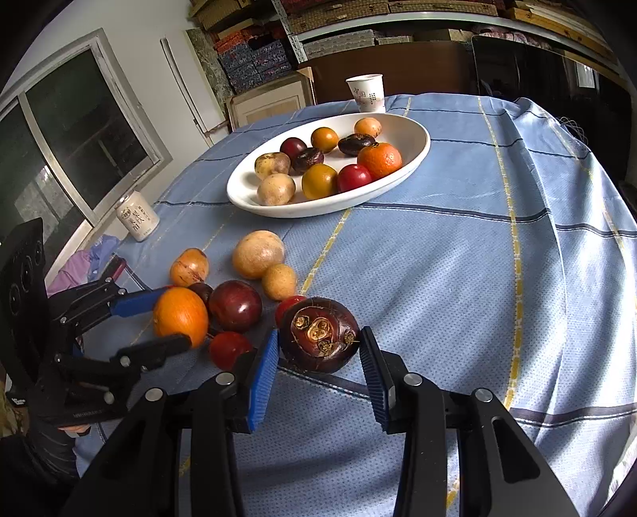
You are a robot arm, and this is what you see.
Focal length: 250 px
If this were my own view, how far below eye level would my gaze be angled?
Roughly 45 deg
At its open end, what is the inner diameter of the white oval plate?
Roughly 0.248 m
